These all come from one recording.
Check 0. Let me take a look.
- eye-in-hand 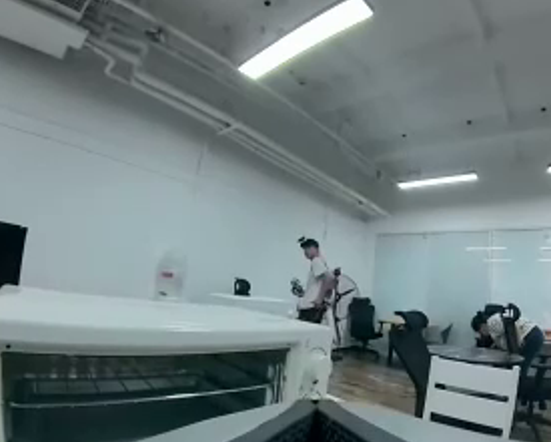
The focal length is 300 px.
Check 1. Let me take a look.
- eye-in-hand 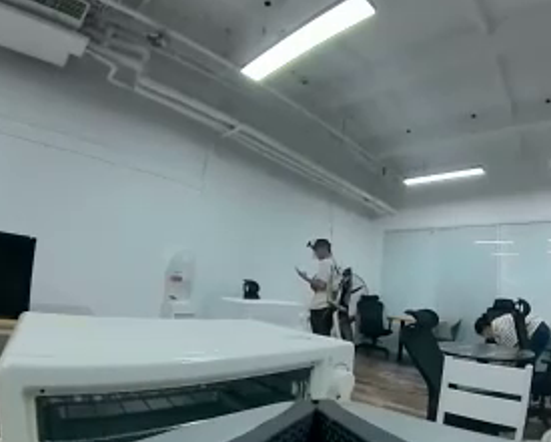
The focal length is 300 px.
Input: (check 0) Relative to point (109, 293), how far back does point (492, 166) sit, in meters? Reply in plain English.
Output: 1.8 m farther.
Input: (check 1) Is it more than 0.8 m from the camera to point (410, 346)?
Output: yes
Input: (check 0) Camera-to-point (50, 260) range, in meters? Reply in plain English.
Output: 2.4 m from the camera.
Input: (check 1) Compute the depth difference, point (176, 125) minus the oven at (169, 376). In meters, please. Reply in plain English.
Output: It's 3.1 m farther away.
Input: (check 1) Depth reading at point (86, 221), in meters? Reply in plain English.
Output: Roughly 2.7 m from the viewpoint.
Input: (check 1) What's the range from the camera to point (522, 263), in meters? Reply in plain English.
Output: Its depth is about 3.8 m.
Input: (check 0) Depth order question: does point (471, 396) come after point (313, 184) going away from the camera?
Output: no
